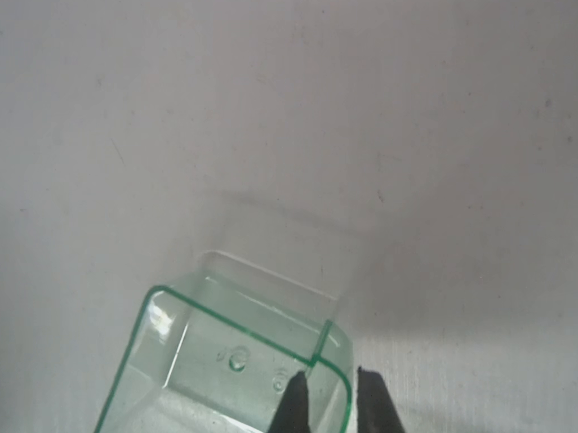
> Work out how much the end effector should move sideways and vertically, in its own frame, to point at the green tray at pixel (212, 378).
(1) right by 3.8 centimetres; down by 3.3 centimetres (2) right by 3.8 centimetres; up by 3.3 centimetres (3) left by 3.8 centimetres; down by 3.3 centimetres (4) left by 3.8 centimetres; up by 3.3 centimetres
3
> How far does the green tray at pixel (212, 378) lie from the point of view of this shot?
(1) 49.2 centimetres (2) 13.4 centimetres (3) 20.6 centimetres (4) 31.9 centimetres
2
